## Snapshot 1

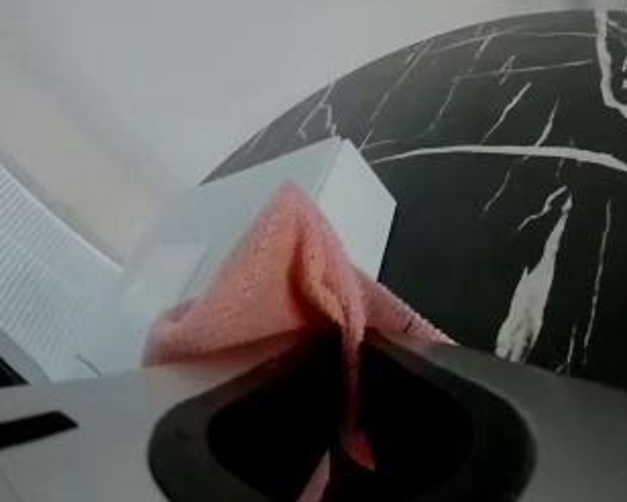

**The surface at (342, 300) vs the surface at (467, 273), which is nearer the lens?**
the surface at (342, 300)

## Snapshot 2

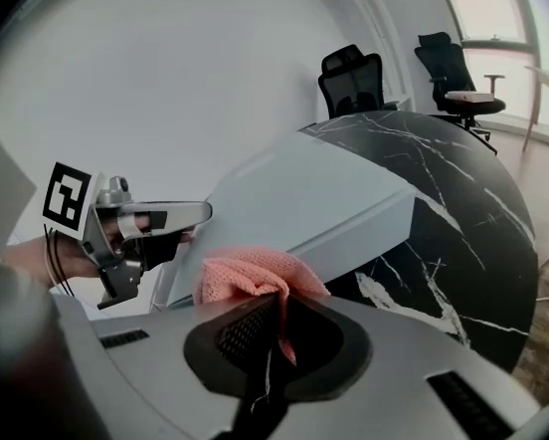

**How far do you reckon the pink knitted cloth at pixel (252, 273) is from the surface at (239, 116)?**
39.6 inches

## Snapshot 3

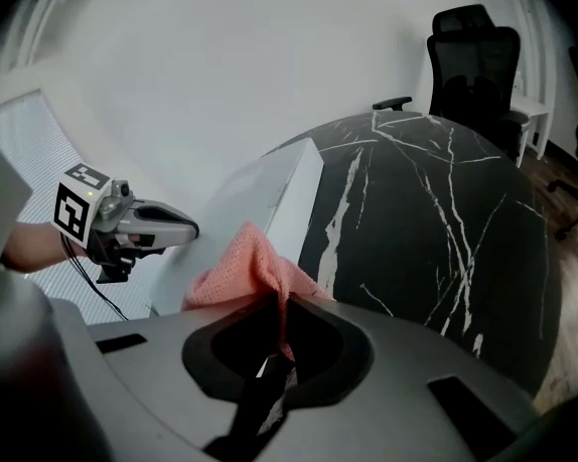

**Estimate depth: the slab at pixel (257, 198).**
7.3 inches

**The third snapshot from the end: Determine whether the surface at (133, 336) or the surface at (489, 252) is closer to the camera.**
the surface at (489, 252)

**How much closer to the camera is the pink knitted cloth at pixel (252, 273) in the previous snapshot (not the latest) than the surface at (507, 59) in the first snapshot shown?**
3.5 inches

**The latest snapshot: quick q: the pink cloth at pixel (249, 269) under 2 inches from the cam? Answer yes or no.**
no

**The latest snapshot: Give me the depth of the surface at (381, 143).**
8.5 inches

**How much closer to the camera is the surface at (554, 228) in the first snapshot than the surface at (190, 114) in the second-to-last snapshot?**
22.6 inches

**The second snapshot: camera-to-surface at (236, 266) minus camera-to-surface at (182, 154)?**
-25.2 inches

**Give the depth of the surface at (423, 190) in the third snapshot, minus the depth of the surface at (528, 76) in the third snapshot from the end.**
-1.4 inches

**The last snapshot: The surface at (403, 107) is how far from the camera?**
21.1 inches

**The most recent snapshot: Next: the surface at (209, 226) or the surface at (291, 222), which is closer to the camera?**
the surface at (291, 222)

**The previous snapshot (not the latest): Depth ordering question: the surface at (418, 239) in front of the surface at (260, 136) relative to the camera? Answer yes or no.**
yes

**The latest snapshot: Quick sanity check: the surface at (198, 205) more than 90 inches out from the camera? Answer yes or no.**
no

